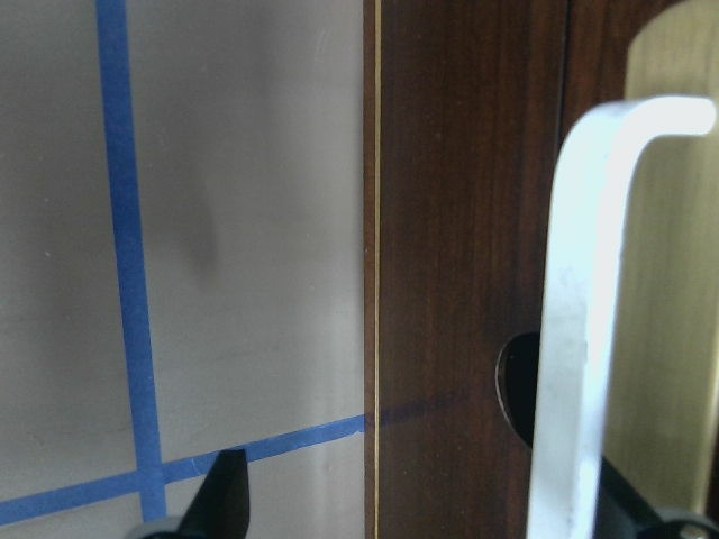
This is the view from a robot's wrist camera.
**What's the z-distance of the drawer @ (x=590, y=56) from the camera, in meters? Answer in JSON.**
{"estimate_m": 0.138}

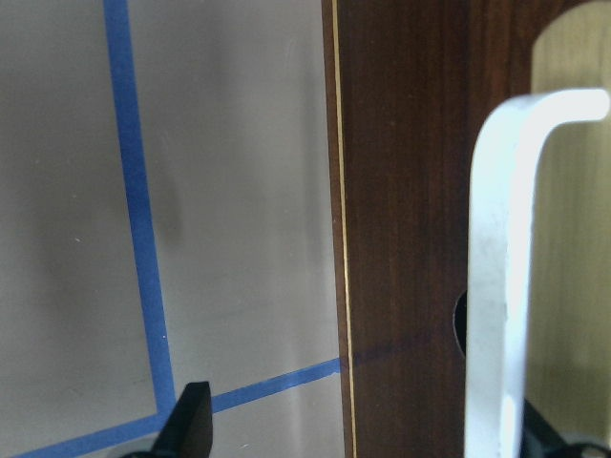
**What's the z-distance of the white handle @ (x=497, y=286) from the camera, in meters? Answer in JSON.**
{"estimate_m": 0.114}

